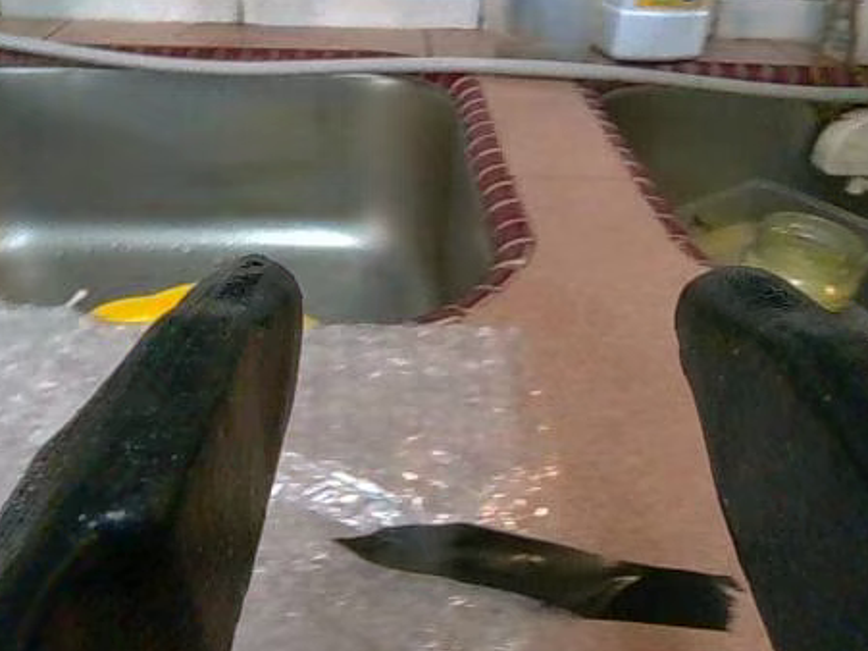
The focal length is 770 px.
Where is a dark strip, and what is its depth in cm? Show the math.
Location: (543, 571)
Endpoints: (531, 597), (543, 540)
Apparent size = √((543 − 531)² + (597 − 540)²) = 58 px
Real size ≈ 1.5 cm
Distance from the camera = focal length × real size ÷ apparent size = 770 × 1.5 ÷ 58 = 19.9 cm
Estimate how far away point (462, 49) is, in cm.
58.2
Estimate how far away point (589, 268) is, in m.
0.324
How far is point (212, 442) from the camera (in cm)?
6.5
